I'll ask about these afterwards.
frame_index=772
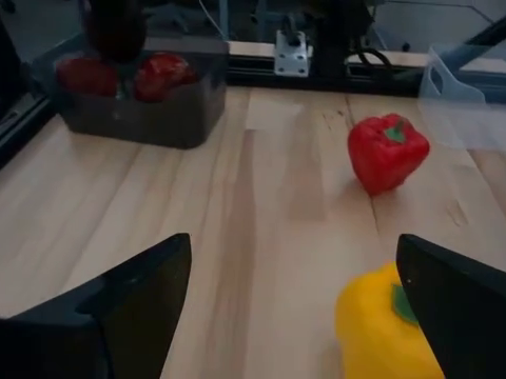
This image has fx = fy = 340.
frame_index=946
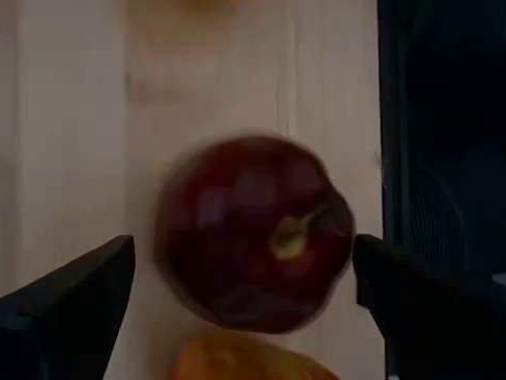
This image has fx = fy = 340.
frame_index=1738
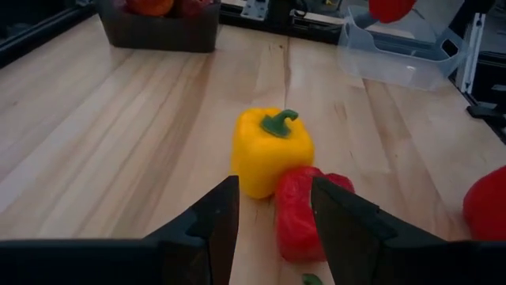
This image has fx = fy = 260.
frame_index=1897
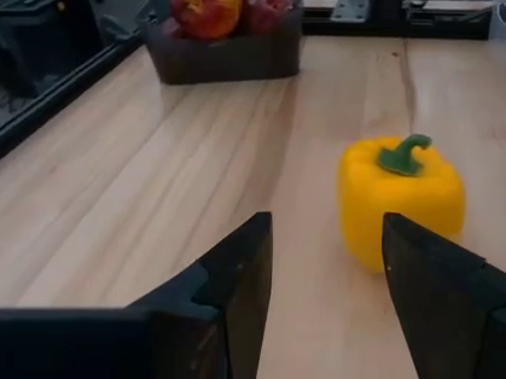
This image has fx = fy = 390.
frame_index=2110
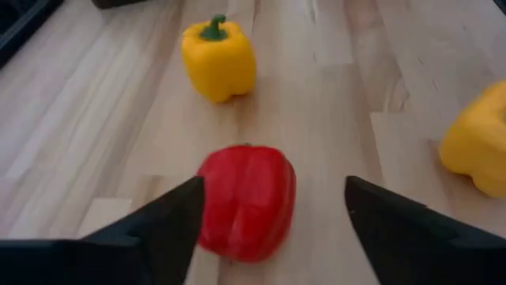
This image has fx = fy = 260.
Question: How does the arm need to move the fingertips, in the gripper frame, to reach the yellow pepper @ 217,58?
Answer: Left by 5 centimeters; up by 5 centimeters; forward by 16 centimeters.

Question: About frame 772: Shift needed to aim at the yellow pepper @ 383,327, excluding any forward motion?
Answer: Right by 5 centimeters; down by 7 centimeters.

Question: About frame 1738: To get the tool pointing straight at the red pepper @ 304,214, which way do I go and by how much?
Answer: Right by 2 centimeters; down by 5 centimeters.

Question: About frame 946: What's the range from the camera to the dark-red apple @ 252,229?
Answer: 11 centimeters.

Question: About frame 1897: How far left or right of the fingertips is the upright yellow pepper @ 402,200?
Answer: Right by 5 centimeters.

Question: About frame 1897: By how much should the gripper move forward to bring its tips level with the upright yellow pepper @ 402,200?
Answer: 9 centimeters.

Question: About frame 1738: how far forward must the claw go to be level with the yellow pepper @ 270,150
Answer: 9 centimeters.

